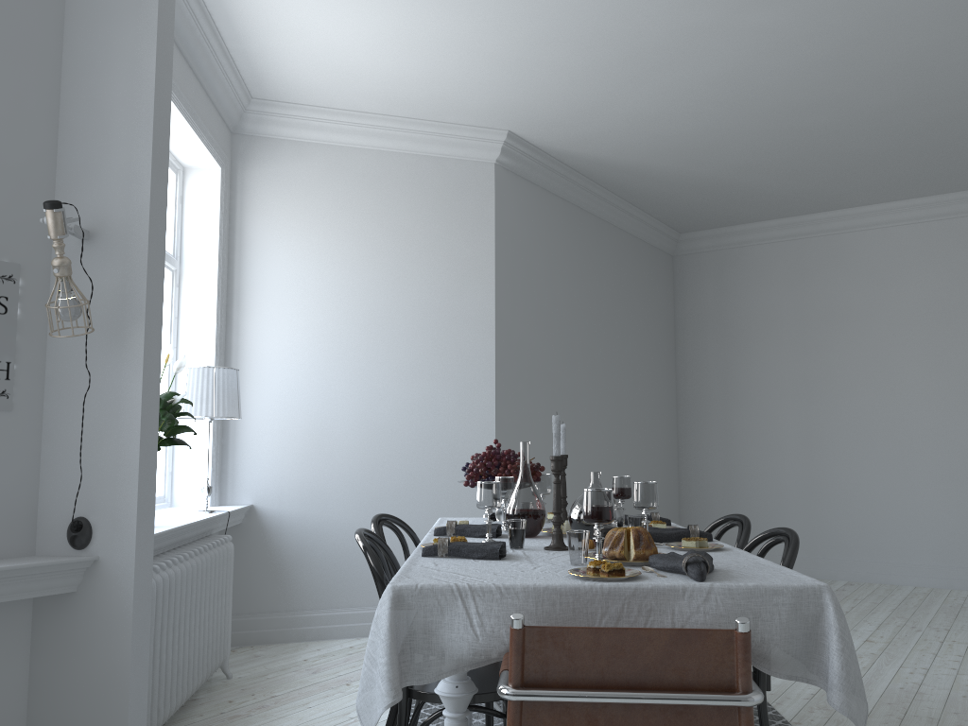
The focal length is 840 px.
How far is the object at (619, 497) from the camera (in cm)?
336.8
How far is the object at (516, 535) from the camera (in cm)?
270.9
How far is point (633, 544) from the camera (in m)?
2.355
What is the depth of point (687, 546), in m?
2.703
